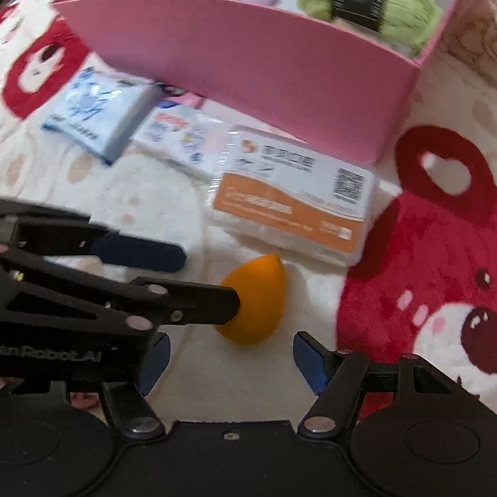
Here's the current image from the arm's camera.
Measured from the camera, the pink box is 13.5 centimetres away.
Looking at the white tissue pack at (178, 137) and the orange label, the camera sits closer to the orange label.
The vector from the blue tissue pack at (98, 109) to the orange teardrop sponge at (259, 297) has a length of 21.8 centimetres.
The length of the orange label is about 8.0 centimetres.
